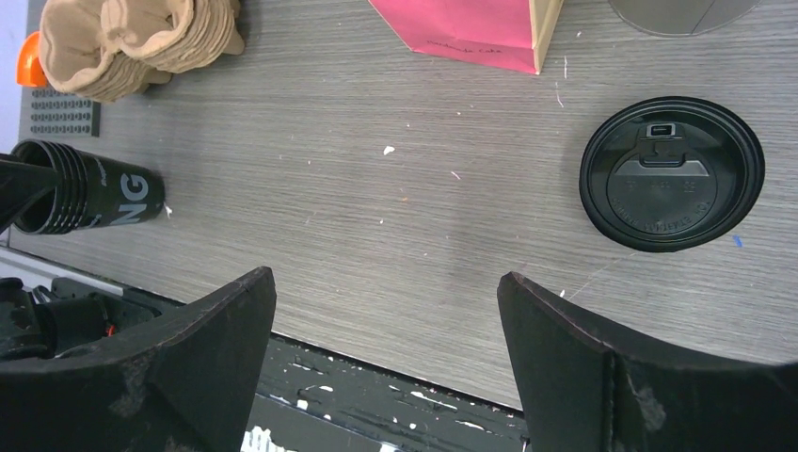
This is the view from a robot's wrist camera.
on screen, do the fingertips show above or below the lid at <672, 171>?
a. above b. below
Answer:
b
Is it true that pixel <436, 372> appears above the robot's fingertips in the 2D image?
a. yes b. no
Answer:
b
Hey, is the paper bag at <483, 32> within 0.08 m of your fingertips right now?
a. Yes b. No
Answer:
b
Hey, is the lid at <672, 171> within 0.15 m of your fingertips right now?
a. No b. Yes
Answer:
a
